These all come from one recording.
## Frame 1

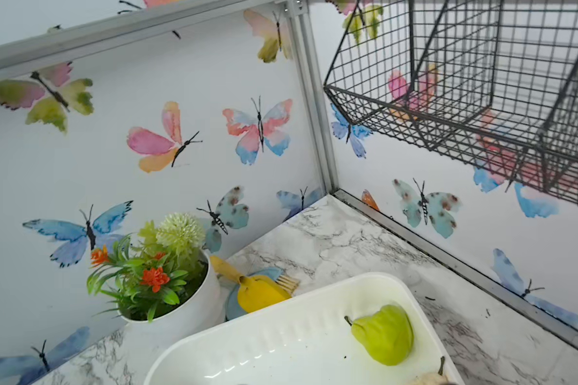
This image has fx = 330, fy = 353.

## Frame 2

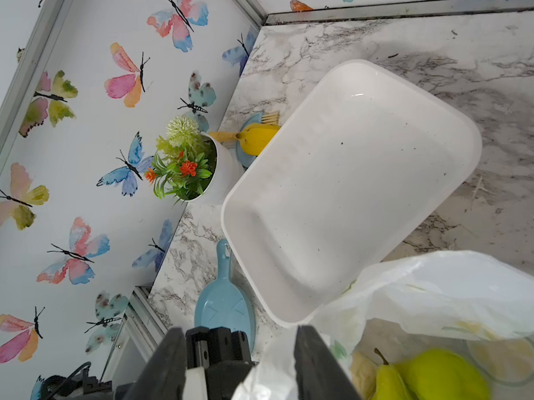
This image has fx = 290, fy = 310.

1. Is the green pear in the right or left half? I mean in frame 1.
right
